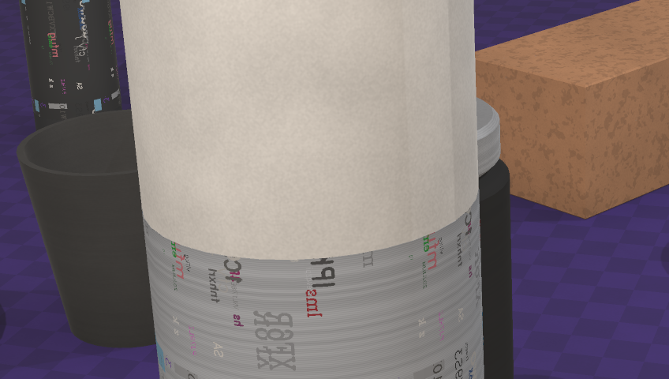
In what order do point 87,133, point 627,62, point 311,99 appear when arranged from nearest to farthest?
point 311,99
point 87,133
point 627,62

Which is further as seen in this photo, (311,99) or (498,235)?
(498,235)

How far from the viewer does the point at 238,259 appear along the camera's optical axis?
15.11 inches

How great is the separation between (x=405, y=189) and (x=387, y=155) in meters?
0.010

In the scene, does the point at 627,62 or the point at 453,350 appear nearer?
the point at 453,350

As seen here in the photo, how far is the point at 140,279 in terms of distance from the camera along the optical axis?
67.7 centimetres

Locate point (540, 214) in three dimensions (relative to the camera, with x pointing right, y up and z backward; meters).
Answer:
(0.104, -0.012, -0.808)

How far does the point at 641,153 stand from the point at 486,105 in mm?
329

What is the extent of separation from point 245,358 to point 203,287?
20 millimetres

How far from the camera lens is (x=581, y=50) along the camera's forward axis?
829 mm

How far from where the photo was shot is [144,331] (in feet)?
2.264

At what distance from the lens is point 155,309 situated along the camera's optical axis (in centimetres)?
41.8

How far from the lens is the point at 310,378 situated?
0.392 metres

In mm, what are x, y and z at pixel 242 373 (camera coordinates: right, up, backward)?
(-23, -45, -395)

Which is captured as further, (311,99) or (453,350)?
(453,350)

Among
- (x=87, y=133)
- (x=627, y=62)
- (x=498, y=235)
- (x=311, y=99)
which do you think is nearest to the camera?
(x=311, y=99)

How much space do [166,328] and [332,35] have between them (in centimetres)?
9.6

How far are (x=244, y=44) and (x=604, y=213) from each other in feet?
1.541

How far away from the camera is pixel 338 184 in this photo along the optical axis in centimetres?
37.5

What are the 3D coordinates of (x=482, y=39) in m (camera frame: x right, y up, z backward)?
(0.102, 0.104, -1.112)

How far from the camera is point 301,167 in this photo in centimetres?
37.2

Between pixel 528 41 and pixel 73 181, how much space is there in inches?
11.63

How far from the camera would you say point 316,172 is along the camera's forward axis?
14.67 inches
